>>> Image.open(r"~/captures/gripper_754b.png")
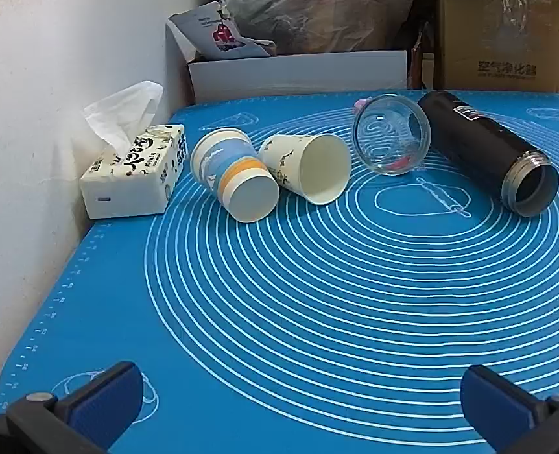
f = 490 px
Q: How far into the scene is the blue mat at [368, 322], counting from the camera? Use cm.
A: roughly 34.0 cm
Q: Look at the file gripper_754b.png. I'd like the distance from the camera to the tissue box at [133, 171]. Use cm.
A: roughly 47.8 cm
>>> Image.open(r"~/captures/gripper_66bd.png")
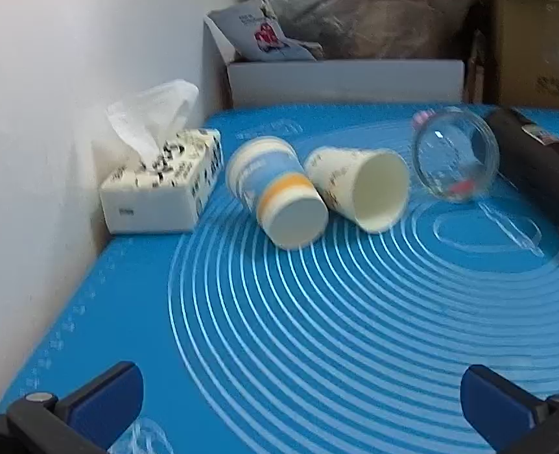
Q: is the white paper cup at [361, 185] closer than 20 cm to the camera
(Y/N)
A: N
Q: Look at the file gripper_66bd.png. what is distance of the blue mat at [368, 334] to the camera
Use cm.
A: roughly 31.2 cm
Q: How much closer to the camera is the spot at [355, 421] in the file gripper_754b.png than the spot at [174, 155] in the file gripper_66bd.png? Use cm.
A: 18.7 cm
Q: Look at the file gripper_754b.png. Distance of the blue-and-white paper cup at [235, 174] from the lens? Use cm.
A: roughly 44.5 cm
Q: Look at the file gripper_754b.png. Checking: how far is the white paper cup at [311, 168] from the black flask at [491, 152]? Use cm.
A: roughly 17.5 cm
